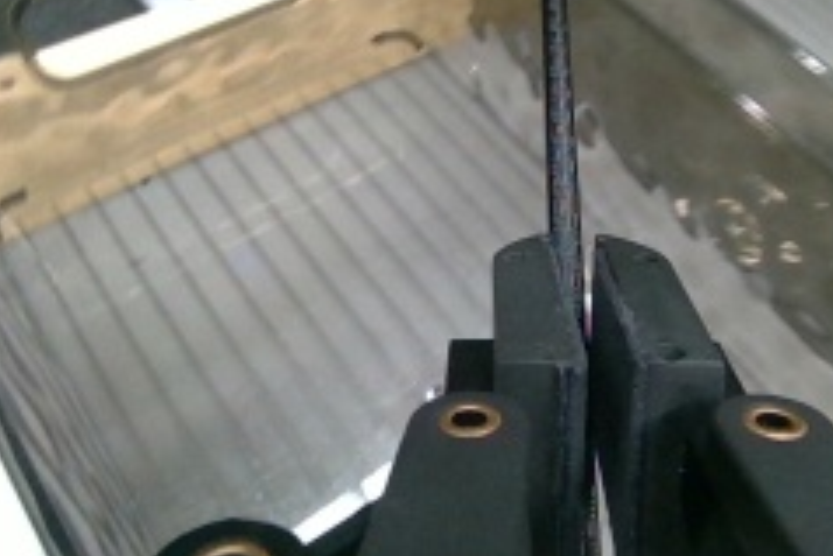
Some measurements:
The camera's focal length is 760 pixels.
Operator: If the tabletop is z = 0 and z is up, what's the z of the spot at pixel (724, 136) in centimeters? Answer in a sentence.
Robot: It's 5.6 cm up.
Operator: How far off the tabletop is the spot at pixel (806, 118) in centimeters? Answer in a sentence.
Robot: Its height is 5.5 cm.
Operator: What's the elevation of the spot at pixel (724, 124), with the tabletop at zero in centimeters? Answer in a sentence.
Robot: It's 5.8 cm up.
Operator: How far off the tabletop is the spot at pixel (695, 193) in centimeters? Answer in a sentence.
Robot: Its height is 3.4 cm.
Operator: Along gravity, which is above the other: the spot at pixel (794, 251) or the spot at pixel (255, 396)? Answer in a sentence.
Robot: The spot at pixel (794, 251) is higher.
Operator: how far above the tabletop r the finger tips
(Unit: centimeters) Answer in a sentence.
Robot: I'd estimate 9.1 cm.
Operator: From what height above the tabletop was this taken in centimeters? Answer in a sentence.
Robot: It's 19.2 cm up.
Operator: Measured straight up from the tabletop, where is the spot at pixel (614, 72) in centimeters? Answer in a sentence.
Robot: Its height is 4.7 cm.
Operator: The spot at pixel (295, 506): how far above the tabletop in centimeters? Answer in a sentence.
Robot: Its height is 0.0 cm.
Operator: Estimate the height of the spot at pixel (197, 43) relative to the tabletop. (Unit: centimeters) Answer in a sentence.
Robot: It's 2.0 cm up.
